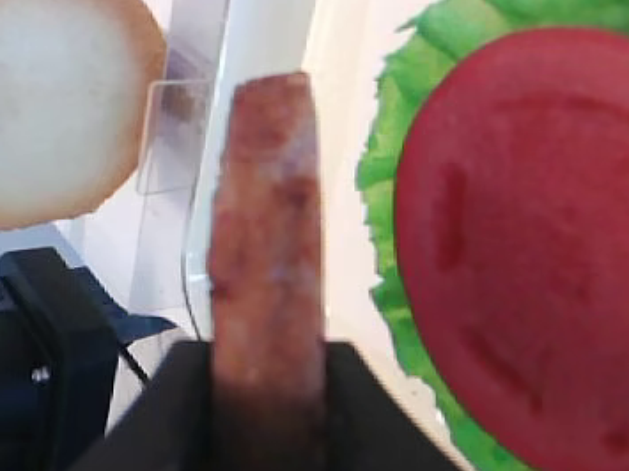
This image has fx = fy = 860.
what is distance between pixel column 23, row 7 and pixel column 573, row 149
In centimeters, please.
Roughly 18.3 cm in a straight line.
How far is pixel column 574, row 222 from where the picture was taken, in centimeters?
Roughly 15.3 cm from the viewpoint.
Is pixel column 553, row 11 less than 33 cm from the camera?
Yes.
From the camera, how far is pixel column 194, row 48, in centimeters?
About 25.9 cm from the camera.
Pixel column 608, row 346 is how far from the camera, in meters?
About 0.153 m.
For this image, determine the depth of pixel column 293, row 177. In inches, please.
Roughly 4.3 in.
